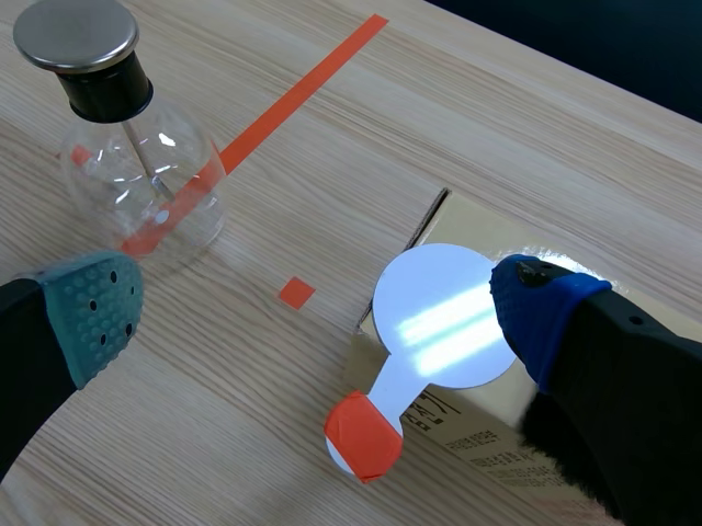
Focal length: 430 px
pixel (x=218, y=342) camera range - 28 cm
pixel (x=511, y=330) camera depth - 10 cm
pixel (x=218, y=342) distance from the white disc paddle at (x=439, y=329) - 16 cm
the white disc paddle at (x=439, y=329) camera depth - 19 cm
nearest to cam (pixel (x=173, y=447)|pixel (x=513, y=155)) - pixel (x=173, y=447)
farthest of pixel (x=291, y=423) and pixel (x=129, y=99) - pixel (x=291, y=423)
